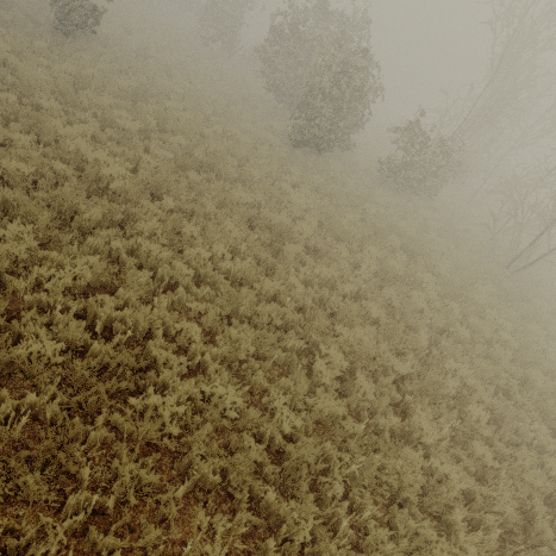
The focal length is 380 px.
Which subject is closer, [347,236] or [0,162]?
[0,162]

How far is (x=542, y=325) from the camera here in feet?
44.3

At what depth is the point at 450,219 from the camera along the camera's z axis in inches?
784

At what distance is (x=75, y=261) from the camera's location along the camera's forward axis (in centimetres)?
580

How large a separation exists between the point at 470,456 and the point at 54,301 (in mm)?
7269

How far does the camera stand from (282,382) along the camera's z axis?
19.8 feet

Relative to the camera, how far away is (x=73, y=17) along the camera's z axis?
1476 cm

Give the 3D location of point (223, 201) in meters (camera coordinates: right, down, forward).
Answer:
(-1.44, -2.00, 9.71)

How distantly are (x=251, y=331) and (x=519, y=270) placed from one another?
14.5 meters

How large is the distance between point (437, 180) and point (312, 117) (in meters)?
8.26

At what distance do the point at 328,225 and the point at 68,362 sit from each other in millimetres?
8508

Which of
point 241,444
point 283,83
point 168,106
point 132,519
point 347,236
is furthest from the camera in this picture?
point 283,83

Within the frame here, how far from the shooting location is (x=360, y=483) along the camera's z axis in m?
5.22

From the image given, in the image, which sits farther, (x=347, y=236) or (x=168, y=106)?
(x=168, y=106)

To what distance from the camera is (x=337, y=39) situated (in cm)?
1938

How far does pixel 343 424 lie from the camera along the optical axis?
19.6 feet

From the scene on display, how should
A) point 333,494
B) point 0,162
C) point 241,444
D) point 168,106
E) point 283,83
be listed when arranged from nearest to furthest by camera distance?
1. point 241,444
2. point 333,494
3. point 0,162
4. point 168,106
5. point 283,83

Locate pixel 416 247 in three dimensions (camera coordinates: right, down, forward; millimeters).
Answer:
(4685, -1104, 13330)

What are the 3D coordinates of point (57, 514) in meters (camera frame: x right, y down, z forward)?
(-2.13, 2.27, 3.67)

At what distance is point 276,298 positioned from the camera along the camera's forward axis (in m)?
7.91

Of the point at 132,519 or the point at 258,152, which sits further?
the point at 258,152

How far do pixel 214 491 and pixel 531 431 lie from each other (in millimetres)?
7407

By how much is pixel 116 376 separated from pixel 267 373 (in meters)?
2.60
